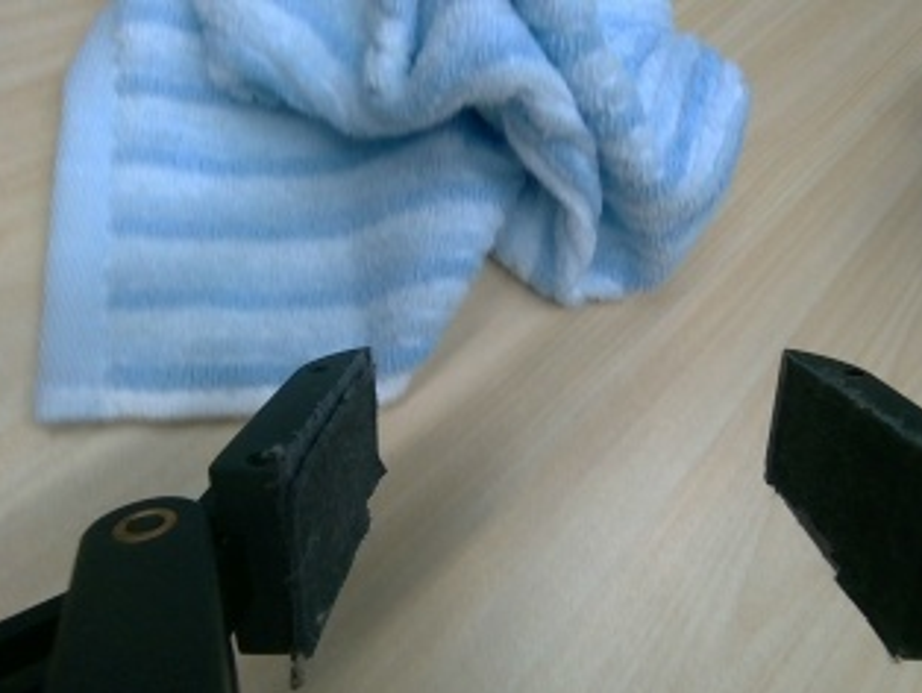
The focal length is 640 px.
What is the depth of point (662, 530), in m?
0.167
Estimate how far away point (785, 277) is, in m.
0.218
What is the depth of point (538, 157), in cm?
14.4
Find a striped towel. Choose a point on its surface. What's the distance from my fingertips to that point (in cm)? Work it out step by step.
Where the fingertips would meet: pixel (574, 395), depth ~ 11.4 cm
Striped towel: pixel (383, 177), depth ~ 15.7 cm
Ahead = object depth - fingertip depth = 15.7 - 11.4 = 4.3 cm
Right of the fingertips ~ -4.3 cm
Down from the fingertips ~ -5.1 cm
Distance = sqrt(ahead**2 + right**2 + down**2) = sqrt(4.3**2 + (-4.3)**2 + (-5.1)**2) = 7.9 cm
